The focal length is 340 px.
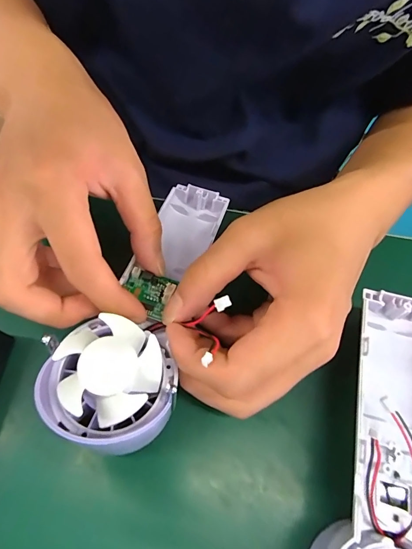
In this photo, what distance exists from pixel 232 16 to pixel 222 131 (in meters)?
0.104

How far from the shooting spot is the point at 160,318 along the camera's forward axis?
0.616 ft

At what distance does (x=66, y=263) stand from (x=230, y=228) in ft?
0.274

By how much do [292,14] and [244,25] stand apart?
0.031 m

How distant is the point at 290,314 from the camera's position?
0.500ft

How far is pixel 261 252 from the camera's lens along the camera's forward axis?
0.558 ft

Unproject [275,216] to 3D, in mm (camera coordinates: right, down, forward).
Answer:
(36, -31, 182)

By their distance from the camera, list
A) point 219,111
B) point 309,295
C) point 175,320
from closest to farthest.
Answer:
point 309,295
point 175,320
point 219,111

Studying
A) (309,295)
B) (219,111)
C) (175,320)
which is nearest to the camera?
(309,295)

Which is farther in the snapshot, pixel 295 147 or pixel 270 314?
pixel 295 147

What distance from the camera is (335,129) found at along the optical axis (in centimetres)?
31.4

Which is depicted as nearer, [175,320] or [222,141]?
[175,320]

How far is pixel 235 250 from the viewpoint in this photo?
0.171 meters

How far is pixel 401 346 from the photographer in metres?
0.200

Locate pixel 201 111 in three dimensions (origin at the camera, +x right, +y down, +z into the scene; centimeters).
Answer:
(-0.4, -14.5, 29.8)

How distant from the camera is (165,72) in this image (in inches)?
11.14

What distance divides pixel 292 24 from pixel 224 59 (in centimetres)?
6.7

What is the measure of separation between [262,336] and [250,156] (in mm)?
217

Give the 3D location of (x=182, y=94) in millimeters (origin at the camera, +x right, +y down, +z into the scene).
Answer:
(-21, -157, 291)

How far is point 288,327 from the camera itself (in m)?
0.149

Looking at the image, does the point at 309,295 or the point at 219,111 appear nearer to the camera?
the point at 309,295

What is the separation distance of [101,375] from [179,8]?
0.780 ft

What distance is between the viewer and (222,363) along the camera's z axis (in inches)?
5.99
